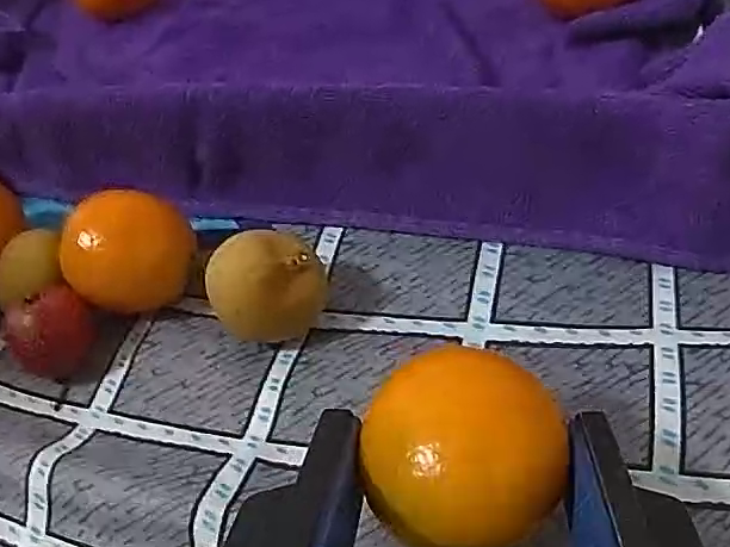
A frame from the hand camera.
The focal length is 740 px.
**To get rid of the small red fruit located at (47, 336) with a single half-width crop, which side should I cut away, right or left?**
left

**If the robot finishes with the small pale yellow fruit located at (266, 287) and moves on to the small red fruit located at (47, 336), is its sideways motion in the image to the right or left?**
left

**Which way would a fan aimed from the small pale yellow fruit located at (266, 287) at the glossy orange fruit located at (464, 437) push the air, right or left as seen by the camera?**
right

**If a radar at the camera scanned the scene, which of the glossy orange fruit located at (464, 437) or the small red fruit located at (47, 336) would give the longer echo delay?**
the small red fruit

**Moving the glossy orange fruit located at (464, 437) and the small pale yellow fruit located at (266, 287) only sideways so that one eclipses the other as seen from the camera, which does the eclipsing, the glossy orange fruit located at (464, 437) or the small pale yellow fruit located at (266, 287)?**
the glossy orange fruit

